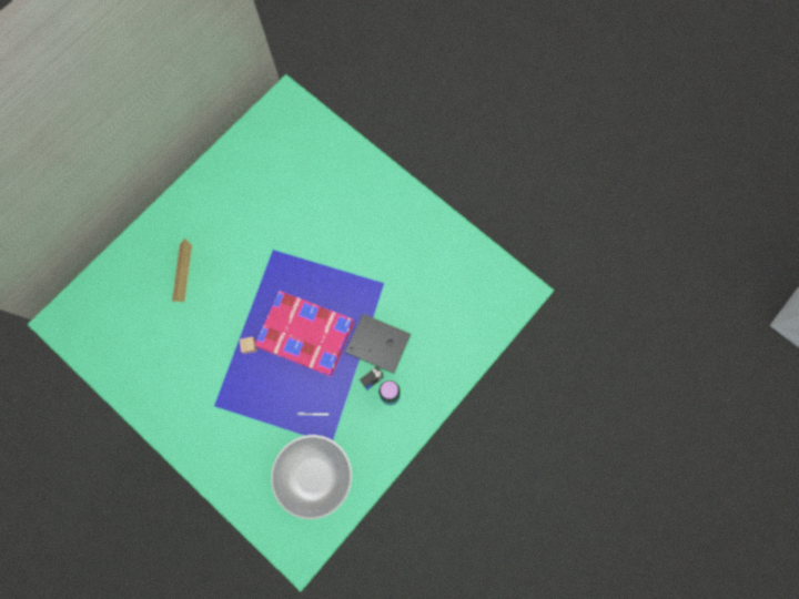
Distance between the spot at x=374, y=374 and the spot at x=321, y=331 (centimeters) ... 15.2
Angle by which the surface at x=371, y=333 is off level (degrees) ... 0
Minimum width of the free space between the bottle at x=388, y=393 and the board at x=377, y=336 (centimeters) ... 2.2
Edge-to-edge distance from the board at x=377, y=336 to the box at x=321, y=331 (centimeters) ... 0.8
